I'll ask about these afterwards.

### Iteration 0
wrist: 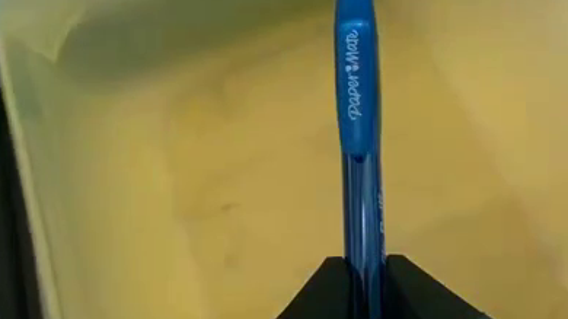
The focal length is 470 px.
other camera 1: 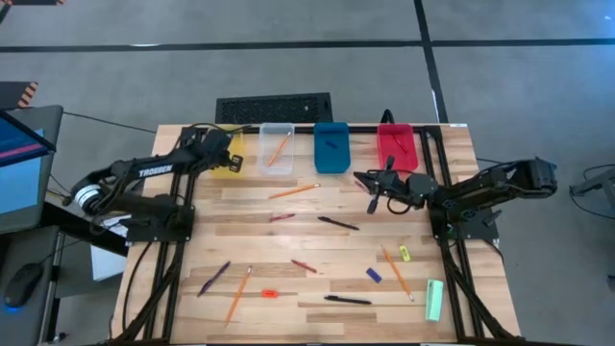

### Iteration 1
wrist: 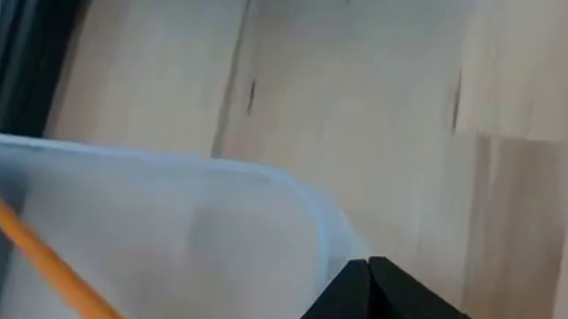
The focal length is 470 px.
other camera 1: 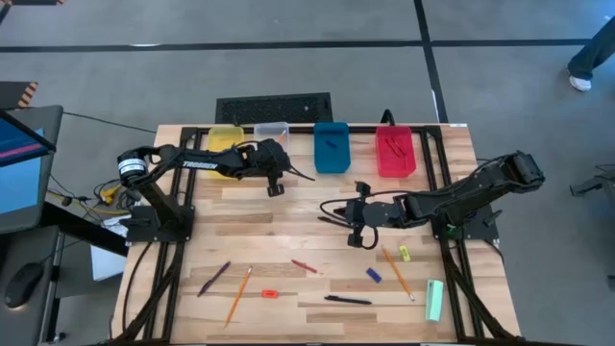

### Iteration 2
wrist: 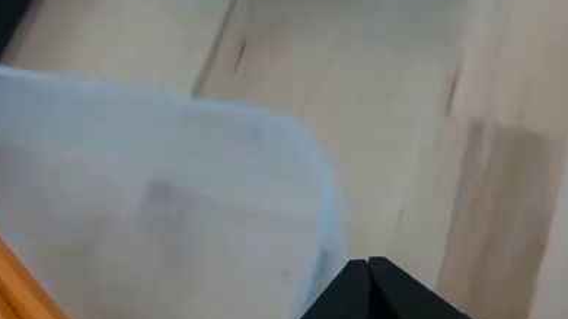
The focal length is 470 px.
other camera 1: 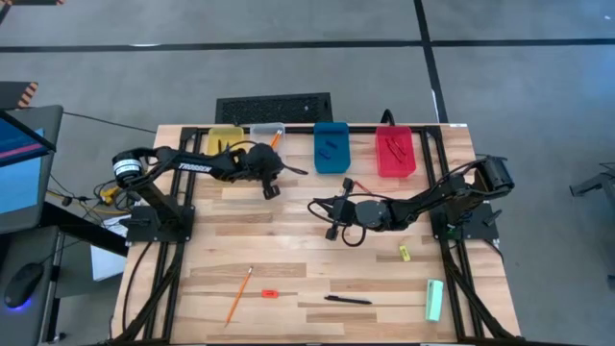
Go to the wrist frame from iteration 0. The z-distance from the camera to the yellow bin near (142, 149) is eighteen centimetres.
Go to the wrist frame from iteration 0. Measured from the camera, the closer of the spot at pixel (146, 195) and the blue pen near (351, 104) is the blue pen near (351, 104).
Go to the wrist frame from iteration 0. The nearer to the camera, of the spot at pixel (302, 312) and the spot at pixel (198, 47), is the spot at pixel (302, 312).
